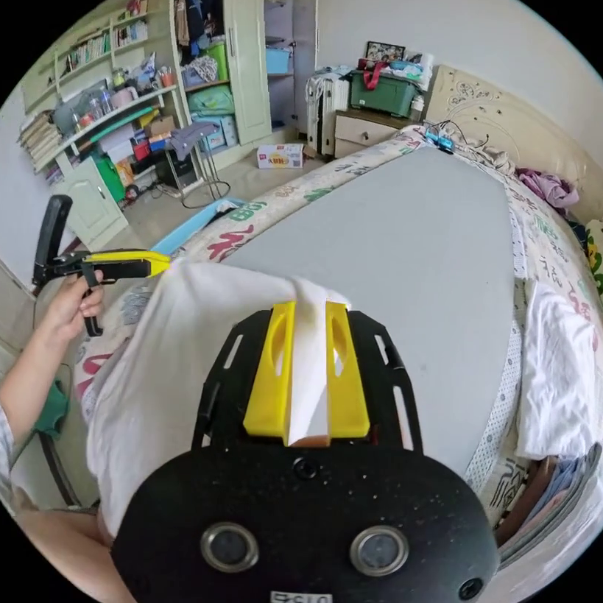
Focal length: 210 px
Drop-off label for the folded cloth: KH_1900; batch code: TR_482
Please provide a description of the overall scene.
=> The scene is a bedroom in which a large grey board lies on a bed with a patterned cover, and a gripper with yellow jaws holds a piece of white fabric in the foreground. A person's hand on the left holds another black and yellow gripper. In the background are a cluttered desk with shelves, an open wardrobe, a suitcase and a green storage box.
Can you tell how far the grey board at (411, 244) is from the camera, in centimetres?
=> About 30.9 centimeters
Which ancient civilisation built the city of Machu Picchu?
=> The Inca civilisation.
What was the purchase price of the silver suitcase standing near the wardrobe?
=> The photo cannot show that.
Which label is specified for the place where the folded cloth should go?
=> The drop-off label for the folded cloth is KH_1900.
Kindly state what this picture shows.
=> The picture shows two black and yellow hand-held grippers being used with a white cloth over a grey board on a bed in a cluttered bedroom.
